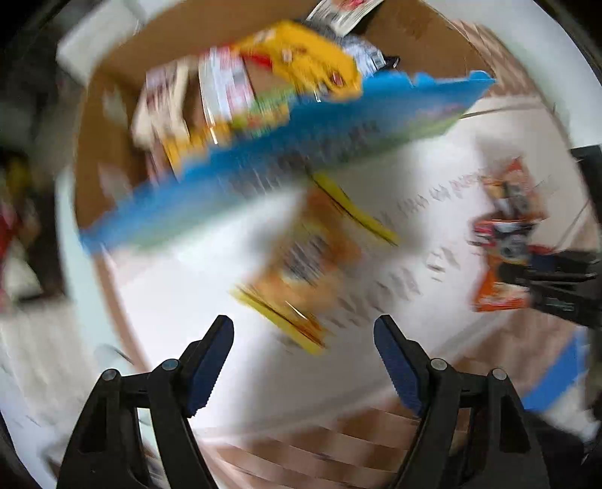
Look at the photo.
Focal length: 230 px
Guess how far the yellow-orange snack bag at column 301, row 263 is from the lens. In centimetres, please. Number only.
20.2
How far from the yellow-orange snack bag at column 301, row 263 is pixel column 229, row 234? In centimetres, please. Number only.
7.1
How far is pixel column 427, row 162 from where the picture was taken? In centimetres, please. Number only.
19.9
How far is pixel column 229, row 234 from me, looking through this camera? In centimetres, please. Number only.
20.4
How far is pixel column 235, row 445 from me, looking through this camera? In centimetres, please. Number only.
19.8
